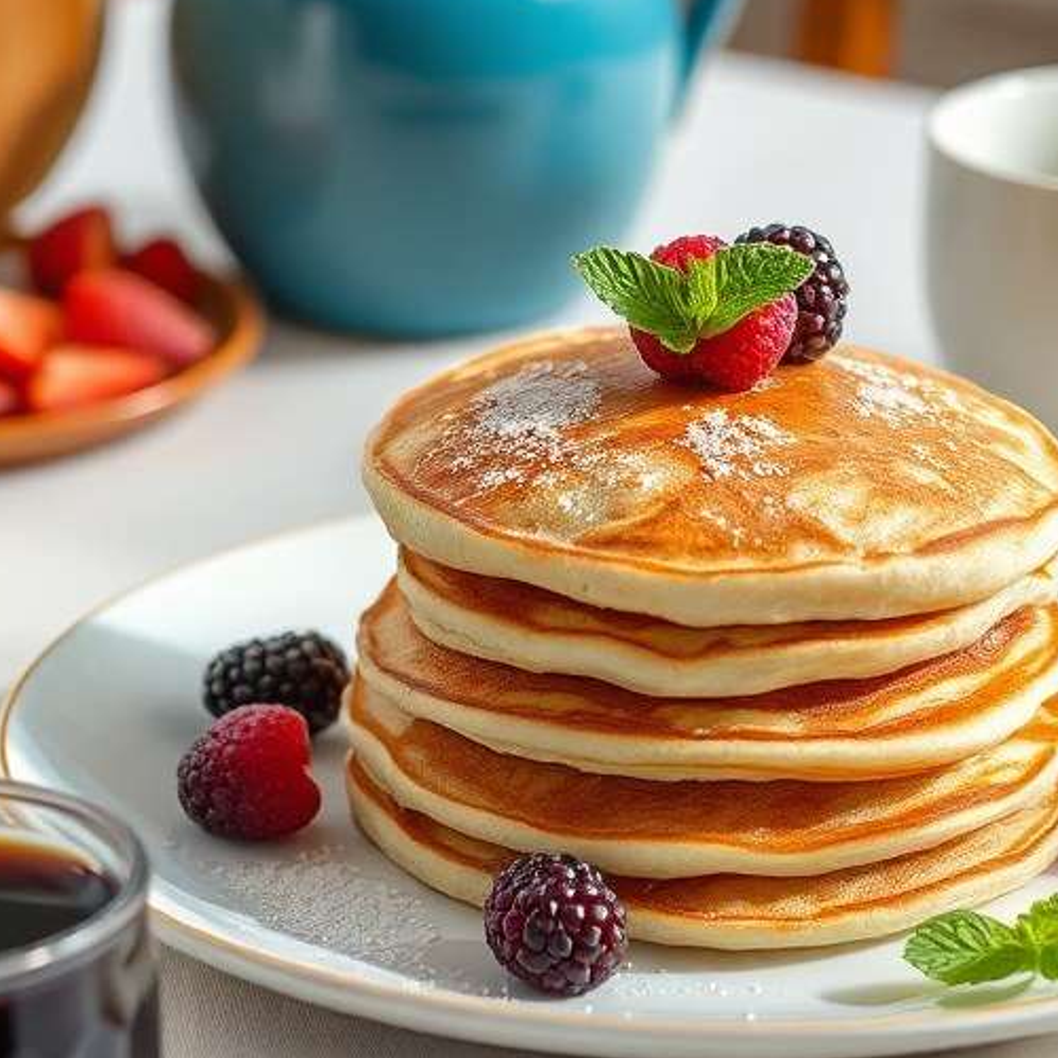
<question>Are the camera and the point at [957, 883] less than 60 inches apart? Reply YES or NO.</question>
<answer>YES.</answer>
<question>The blue ceramic teapot is how far from the camera (inches)?</question>
<answer>37.1</answer>
<question>please estimate depth for the golden pancake located at [750, 896]
(in inches)</question>
<answer>27.6</answer>
<question>Camera-to-point at [284, 51] range (inches)?</question>
<answer>37.6</answer>
<question>Checking: how far is the wooden plate located at [100, 417] from my camera right now (inches)?</question>
<answer>36.1</answer>
<question>Let me know the depth of the point at [491, 49]. (in inches)</question>
<answer>37.2</answer>
<question>The wooden plate located at [100, 417] is how far from the golden pancake located at [750, 896] (inches)?</question>
<answer>10.4</answer>
